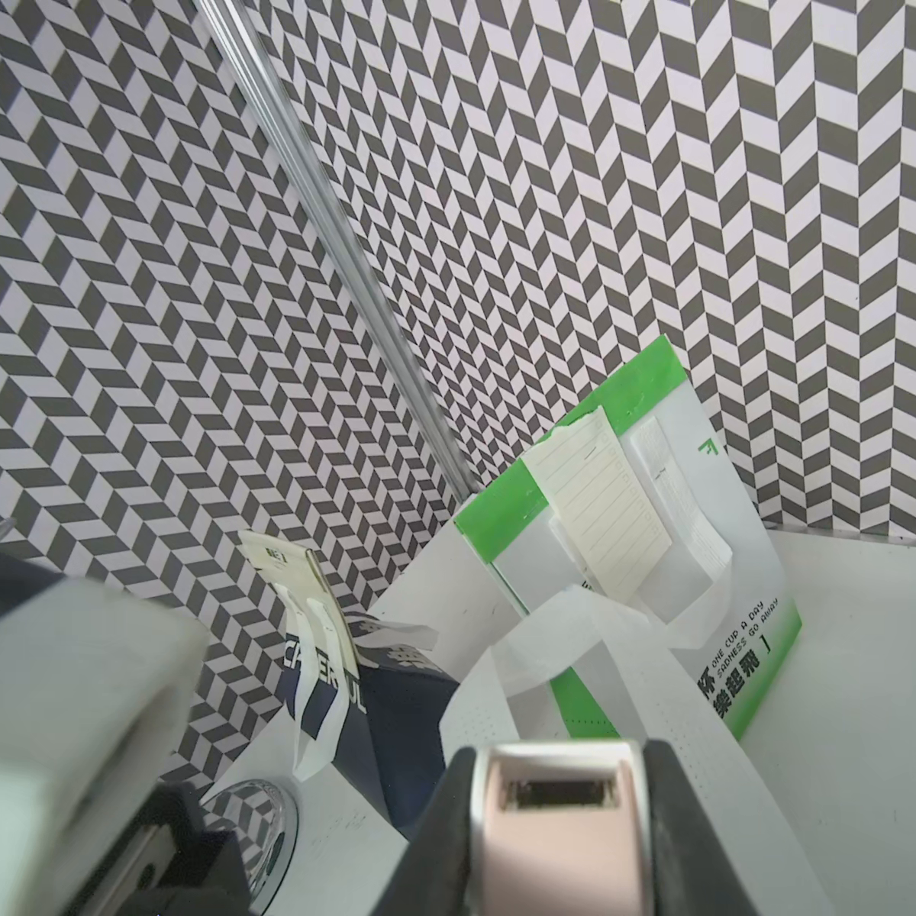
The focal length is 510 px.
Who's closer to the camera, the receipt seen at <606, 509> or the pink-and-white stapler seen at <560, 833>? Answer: the pink-and-white stapler
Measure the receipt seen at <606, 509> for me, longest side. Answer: 113 millimeters
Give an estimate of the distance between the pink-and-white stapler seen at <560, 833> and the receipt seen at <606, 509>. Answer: 281 millimeters
